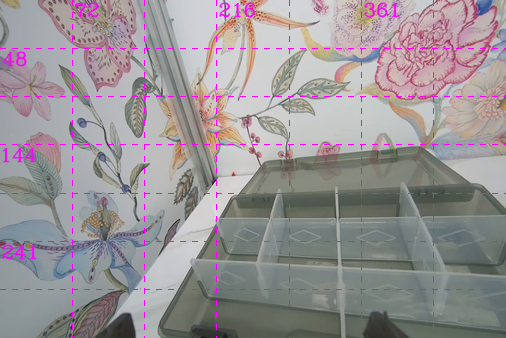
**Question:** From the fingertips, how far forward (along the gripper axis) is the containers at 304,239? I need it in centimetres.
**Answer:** around 15.8 centimeters

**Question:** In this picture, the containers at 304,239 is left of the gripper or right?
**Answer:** right

